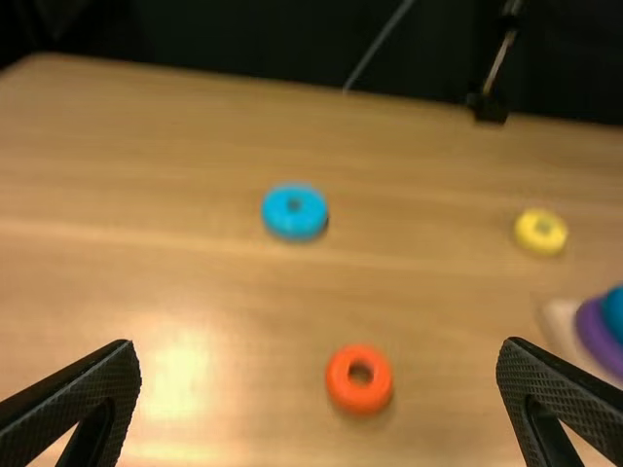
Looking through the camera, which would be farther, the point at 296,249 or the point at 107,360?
the point at 296,249

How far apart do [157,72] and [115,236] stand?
0.352 m

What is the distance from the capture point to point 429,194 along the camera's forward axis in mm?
425

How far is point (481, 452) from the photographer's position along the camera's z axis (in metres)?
0.230

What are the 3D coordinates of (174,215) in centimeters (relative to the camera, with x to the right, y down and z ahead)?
(-12.9, -1.5, 34.9)

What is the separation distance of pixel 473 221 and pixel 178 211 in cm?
29.7

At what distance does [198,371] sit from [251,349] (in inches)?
1.46

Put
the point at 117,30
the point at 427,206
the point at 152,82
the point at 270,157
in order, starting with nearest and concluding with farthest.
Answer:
the point at 427,206 → the point at 270,157 → the point at 152,82 → the point at 117,30

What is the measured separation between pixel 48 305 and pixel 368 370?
0.228m

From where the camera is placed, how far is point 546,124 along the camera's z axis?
60.6cm

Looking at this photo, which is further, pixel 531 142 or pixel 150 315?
pixel 531 142

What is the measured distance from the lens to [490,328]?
0.300 meters

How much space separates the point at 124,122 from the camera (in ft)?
1.492

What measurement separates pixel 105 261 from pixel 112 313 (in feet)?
0.174

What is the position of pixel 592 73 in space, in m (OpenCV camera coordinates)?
(0.497, -0.284, 0.676)

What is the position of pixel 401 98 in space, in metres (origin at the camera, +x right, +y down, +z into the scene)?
(0.157, -0.241, 0.689)

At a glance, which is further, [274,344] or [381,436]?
[274,344]

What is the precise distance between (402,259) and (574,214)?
0.785 ft

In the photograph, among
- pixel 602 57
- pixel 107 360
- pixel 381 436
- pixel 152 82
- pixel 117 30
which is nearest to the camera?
pixel 107 360

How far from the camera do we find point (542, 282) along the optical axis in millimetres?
344

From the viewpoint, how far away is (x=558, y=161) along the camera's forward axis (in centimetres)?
51.7

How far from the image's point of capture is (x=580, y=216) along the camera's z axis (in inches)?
16.91

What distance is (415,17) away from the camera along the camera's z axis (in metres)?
0.609
